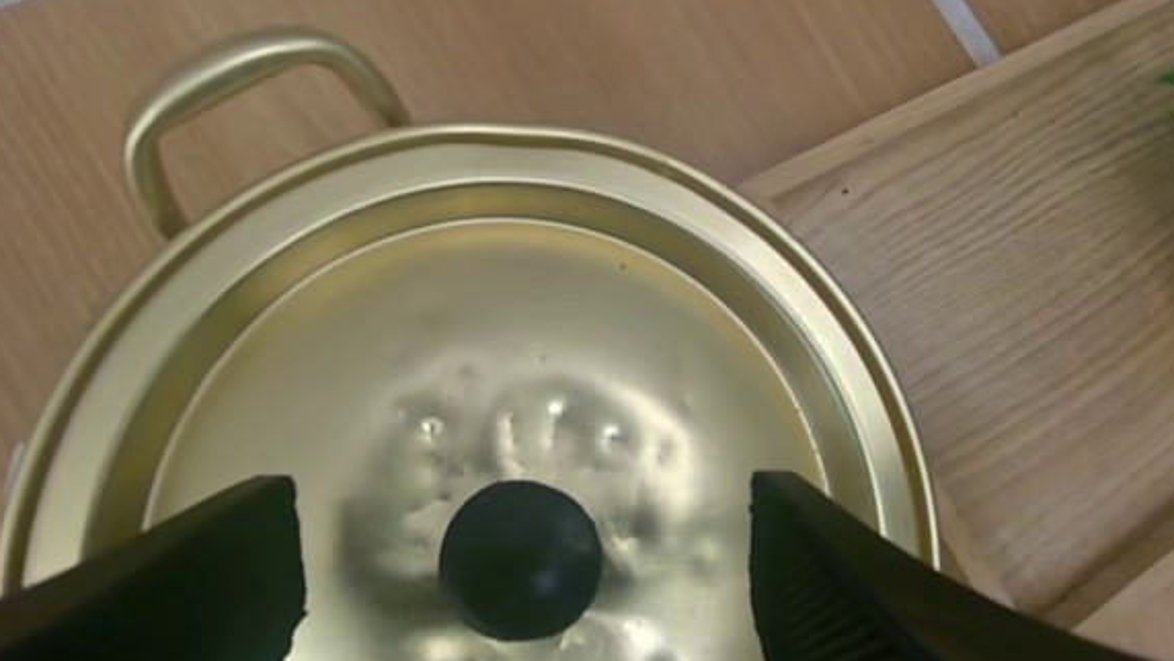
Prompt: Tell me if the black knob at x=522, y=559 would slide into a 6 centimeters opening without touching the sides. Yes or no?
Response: Yes.

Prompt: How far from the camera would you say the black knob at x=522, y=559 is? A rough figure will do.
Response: 12 centimeters.

